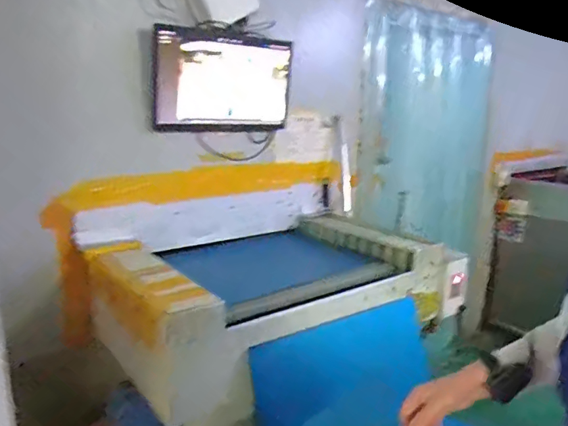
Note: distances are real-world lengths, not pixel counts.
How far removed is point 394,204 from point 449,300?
2.693ft

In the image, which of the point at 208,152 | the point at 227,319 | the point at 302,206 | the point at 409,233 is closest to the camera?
the point at 227,319

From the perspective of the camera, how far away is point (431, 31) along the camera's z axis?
207.4cm

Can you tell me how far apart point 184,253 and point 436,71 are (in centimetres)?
148.7

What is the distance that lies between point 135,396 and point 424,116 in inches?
68.61

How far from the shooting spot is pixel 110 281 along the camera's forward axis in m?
1.24

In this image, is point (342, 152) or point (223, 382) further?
point (342, 152)

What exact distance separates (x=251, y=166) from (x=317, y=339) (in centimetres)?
78.6

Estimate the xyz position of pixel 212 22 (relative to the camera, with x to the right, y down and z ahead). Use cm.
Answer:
(-22.7, -60.9, 146.6)

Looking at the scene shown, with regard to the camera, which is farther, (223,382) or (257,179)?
(257,179)

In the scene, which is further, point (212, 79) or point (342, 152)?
point (342, 152)

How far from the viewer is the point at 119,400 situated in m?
1.11

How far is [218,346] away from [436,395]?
1.574 feet

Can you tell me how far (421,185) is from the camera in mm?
2318

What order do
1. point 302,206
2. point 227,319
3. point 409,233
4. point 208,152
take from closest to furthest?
point 227,319, point 208,152, point 302,206, point 409,233

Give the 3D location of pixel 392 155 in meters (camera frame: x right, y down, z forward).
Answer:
(0.516, -0.273, 2.181)

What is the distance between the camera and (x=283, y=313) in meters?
1.11

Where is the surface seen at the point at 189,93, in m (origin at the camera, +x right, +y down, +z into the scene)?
(-0.300, -0.377, 1.452)

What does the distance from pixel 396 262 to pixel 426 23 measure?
1.20m

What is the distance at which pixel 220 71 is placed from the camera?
149.2cm

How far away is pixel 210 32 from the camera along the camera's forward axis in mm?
1482

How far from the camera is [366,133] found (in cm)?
203.6

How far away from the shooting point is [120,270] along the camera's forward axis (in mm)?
1204
